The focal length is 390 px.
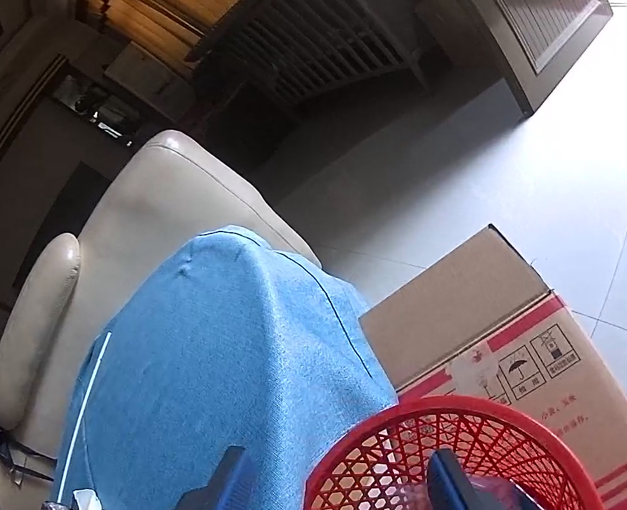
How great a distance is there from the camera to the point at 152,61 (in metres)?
3.795

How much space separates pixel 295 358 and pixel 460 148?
117.6 cm

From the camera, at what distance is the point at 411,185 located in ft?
4.337

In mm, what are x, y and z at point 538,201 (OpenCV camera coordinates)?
(583, -173, 908)

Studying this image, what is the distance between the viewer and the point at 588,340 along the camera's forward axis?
0.940 feet

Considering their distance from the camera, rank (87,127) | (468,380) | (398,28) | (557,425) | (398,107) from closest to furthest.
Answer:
(557,425) < (468,380) < (398,28) < (398,107) < (87,127)

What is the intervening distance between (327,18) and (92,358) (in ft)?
5.328

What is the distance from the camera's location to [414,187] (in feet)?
4.282

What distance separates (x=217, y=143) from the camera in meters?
2.494

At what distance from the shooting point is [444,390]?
1.168ft

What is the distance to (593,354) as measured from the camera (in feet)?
0.906

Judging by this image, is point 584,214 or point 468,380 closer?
point 468,380

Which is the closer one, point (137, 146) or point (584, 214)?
point (584, 214)

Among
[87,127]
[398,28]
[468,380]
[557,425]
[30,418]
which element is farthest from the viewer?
[87,127]

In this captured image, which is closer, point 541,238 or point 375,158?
point 541,238

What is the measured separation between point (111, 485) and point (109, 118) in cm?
463.1

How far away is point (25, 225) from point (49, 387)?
13.063ft

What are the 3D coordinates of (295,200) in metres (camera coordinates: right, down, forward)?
(-0.088, -0.267, 1.893)

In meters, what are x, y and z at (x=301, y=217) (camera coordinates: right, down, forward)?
(-0.053, -0.171, 1.749)

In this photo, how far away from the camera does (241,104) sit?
247.8 centimetres

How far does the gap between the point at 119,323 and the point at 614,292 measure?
1.053 meters

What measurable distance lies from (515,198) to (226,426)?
3.183 feet

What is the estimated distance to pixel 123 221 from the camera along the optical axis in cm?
81.4
